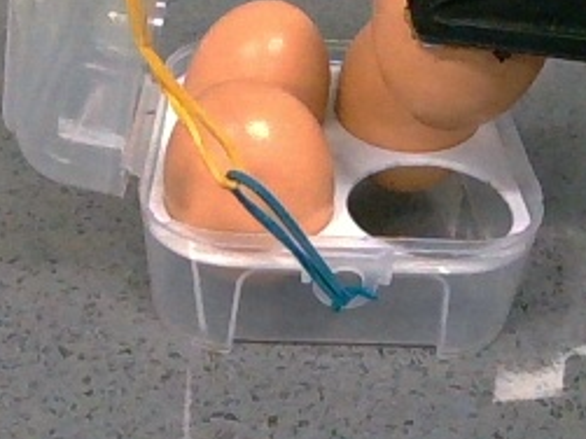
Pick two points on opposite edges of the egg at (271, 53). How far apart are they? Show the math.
Physical size ~ 3.7 cm
Endpoints: (200, 38), (328, 66)
Size in the image = sqrt((328 - 200)**2 + (66 - 38)**2) = 131 px
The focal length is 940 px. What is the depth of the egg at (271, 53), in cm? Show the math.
Depth = focal length * physical size / size in the image = 940 * 3.7 / 131 = 26.5 cm
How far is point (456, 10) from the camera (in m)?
0.185
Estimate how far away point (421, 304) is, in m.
0.226
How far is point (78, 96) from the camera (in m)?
0.201
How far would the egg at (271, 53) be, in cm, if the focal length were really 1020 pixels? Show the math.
Depth = focal length * physical size / size in the image = 1020 * 3.7 / 131 = 28.8 cm
